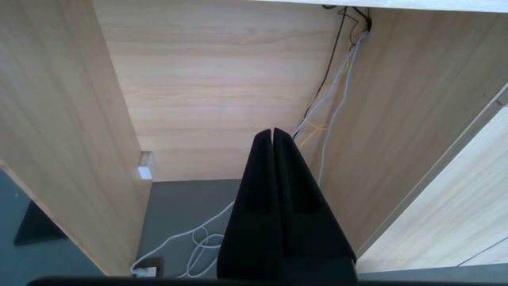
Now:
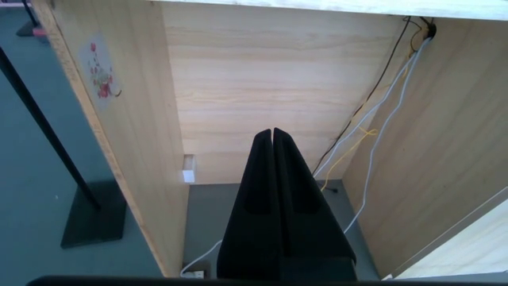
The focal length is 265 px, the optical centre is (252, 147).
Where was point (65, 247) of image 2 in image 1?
[17, 245]
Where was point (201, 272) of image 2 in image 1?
[153, 268]
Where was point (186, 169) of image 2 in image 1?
[142, 167]
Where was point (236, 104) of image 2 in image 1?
[185, 100]
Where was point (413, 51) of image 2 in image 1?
[352, 45]
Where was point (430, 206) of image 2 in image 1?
[369, 199]
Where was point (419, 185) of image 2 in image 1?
[361, 179]
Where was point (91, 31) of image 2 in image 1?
out of view
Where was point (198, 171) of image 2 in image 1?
[157, 168]
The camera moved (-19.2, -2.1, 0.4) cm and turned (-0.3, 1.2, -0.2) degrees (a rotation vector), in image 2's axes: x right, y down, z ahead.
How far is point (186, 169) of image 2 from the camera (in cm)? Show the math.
Same point in image 1: (142, 167)
Lens distortion: small
Without the rotation = (142, 167) rotated by (0.3, -1.2, 0.2) degrees = (135, 165)
Shift in x = 135 − 186 = -51 px
Pixels from centre = 135 − 252 = -117 px
Depth = (focal length × move right − pixels from centre × move ahead) / shift = (265 × (-19.2) − (-117) × 0.4) / (-51) = (-5088 − (-46.8)) / (-51) = -5041.2 / (-51) = 98.8 cm
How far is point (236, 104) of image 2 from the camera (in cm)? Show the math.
Same point in image 1: (185, 100)
Lens distortion: small
Without the rotation = (185, 100) rotated by (0.3, -1.2, 0.2) degrees = (179, 98)
Shift in x = 179 − 236 = -57 px
Pixels from centre = 179 − 252 = -73 px
Depth = (focal length × move right − pixels from centre × move ahead) / shift = (265 × (-19.2) − (-73) × 0.4) / (-57) = (-5088 − (-29.2)) / (-57) = -5058.8 / (-57) = 88.8 cm
